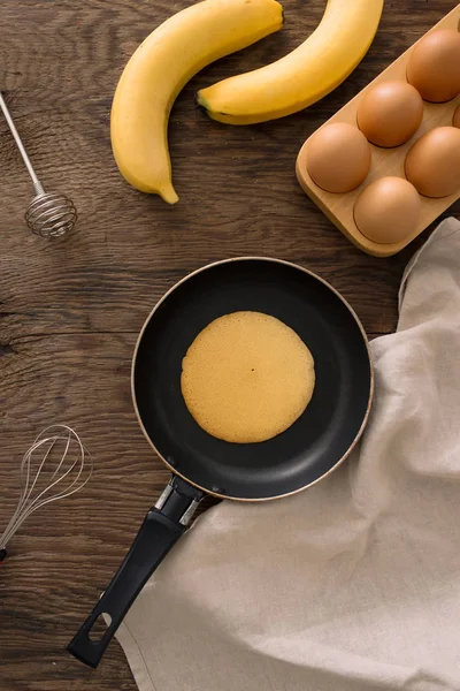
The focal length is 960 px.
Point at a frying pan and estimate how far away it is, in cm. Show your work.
Pixel: (216, 454)
Edge pixels: (82, 661), (316, 278)
Size in the image = sqrt((316 - 82)^2 + (661 - 278)^2) = 449 px
Physical size: about 33.2 cm
Depth = focal length * physical size / size in the image = 960 * 33.2 / 449 = 71.0 cm
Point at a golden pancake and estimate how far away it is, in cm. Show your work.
Pixel: (247, 377)
Edge pixels: (185, 403), (308, 350)
Size in the image = sqrt((308 - 185)^2 + (403 - 350)^2) = 134 px
Physical size: about 9.8 cm
Depth = focal length * physical size / size in the image = 960 * 9.8 / 134 = 70.2 cm
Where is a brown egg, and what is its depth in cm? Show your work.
Pixel: (338, 157)
Edge pixels: (336, 191), (340, 122)
Size in the image = sqrt((340 - 336)^2 + (191 - 122)^2) = 69 px
Physical size: about 4.7 cm
Depth = focal length * physical size / size in the image = 960 * 4.7 / 69 = 65.4 cm
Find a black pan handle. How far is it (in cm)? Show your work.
Pixel: (138, 566)
Edge pixels: (81, 660), (189, 485)
Size in the image = sqrt((189 - 81)^2 + (660 - 485)^2) = 206 px
Physical size: about 14.2 cm
Depth = focal length * physical size / size in the image = 960 * 14.2 / 206 = 66.2 cm
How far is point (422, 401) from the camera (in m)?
0.68
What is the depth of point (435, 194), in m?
0.66
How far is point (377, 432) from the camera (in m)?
0.68
